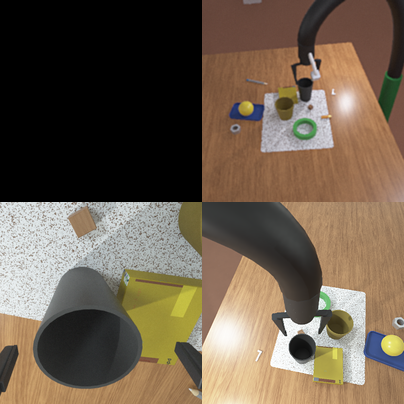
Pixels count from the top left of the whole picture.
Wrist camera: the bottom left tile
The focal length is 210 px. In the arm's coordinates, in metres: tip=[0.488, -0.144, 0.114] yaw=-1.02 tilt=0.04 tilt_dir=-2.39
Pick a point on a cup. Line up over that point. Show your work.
Cup: pixel (86, 334)
Going straight down, the gripper lands at: (85, 276)
Gap right in the image ~ -0.001 m
Gap up in the image ~ -0.056 m
Image right, in the arm's axes = (cos(yaw), sin(yaw)) = (cos(-1.02), sin(-1.02)) = (0.523, -0.852)
Image up, in the arm's axes = (-sin(yaw), cos(yaw)) = (0.852, 0.523)
Move = gap right * image right + gap up * image up = -0.001 * (0.523, -0.852) + (-0.056) * (0.852, 0.523) = (-0.048, -0.028) m
Target = tip + move = (0.488, -0.144) + (-0.048, -0.028) = (0.440, -0.172) m
Distance to move = sqrt((-0.048)**2 + (-0.028)**2) = 0.056 m
Lined up before the move (within 0.02 m)? 0.056 >= 0.02, so no
